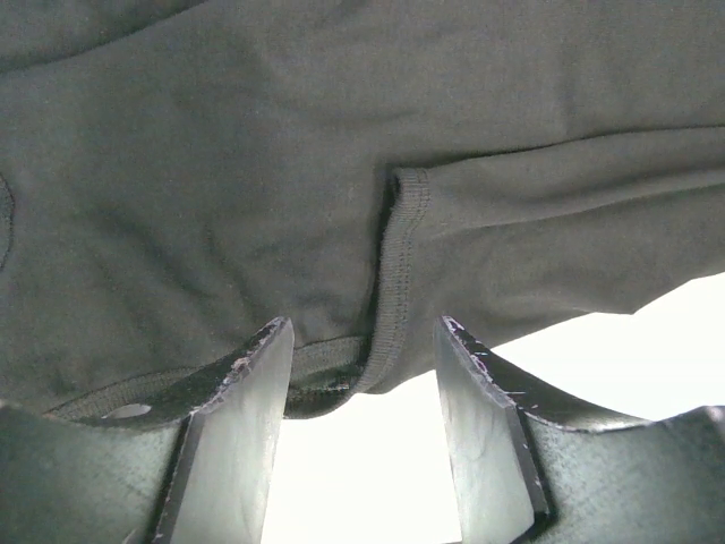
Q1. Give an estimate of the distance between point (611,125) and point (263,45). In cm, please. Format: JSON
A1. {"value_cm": 17.9}

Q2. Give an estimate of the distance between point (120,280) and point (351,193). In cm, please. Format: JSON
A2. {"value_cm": 9.9}

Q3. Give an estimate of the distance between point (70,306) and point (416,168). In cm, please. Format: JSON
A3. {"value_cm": 15.2}

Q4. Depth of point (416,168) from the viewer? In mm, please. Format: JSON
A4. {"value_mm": 199}

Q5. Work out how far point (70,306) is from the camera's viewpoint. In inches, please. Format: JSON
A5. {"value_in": 6.7}

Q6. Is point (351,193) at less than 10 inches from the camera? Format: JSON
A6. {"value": true}

